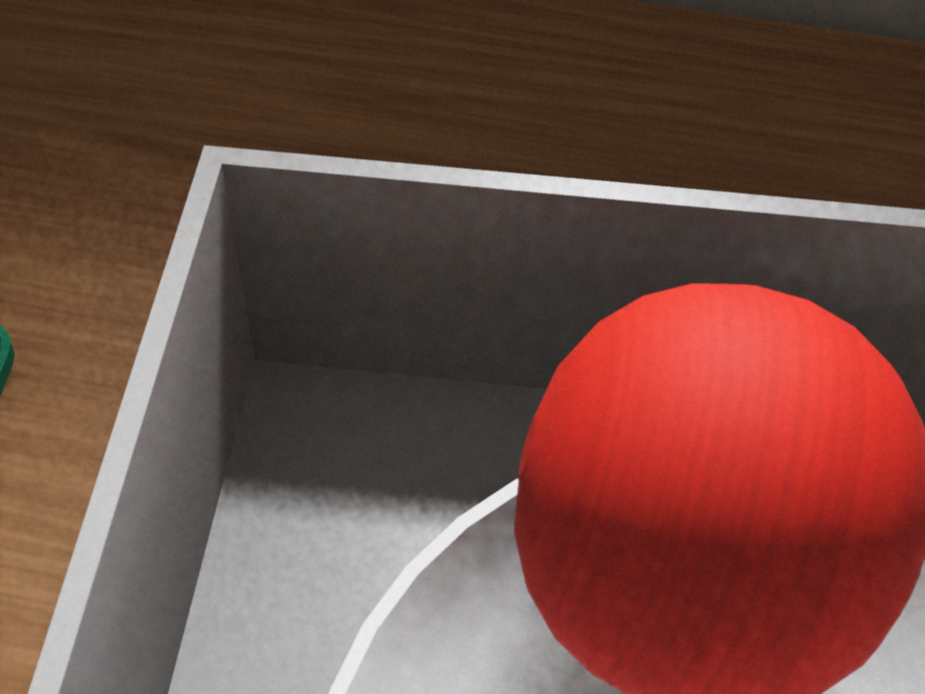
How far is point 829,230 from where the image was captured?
33.4 centimetres

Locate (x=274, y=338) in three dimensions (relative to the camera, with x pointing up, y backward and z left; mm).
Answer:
(2, -389, 48)

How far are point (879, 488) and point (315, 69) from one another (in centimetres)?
26.9

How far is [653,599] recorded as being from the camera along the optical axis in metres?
0.254

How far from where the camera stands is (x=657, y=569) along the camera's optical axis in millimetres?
252

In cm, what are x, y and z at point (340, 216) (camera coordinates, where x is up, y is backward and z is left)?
(3.0, -35.0, 2.8)

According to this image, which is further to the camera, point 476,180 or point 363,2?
point 363,2

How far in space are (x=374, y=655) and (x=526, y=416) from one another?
4.05 inches

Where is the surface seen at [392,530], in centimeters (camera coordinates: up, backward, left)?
(-4.4, -36.6, 1.7)

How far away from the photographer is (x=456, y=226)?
0.348 metres

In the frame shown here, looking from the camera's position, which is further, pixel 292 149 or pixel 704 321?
pixel 292 149

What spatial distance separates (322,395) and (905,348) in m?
0.145

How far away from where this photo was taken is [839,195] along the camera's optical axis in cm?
43.9

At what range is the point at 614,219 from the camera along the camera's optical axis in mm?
340

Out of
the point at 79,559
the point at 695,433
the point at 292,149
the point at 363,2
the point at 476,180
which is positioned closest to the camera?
the point at 695,433

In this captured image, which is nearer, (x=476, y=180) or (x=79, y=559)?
(x=79, y=559)

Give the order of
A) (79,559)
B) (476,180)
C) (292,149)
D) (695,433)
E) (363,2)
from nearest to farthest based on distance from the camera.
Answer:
(695,433), (79,559), (476,180), (292,149), (363,2)

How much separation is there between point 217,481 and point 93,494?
82mm

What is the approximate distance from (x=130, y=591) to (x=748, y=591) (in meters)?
0.124

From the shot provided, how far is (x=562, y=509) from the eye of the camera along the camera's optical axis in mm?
264

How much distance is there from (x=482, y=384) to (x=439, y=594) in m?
0.090

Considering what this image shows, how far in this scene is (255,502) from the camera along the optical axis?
1.216 ft

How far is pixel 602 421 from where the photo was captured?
26.1 cm
